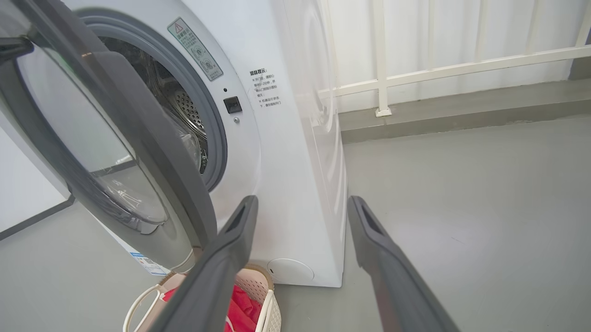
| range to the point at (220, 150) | 376 mm |
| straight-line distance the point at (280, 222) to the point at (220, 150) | 168 mm |
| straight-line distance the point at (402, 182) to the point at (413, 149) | 217 mm |
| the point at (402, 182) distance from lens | 793 mm |
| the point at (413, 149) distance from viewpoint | 930 mm |
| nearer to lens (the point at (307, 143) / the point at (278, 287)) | The point at (307, 143) |
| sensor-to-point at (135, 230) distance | 451 mm |
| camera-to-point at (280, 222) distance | 417 mm |
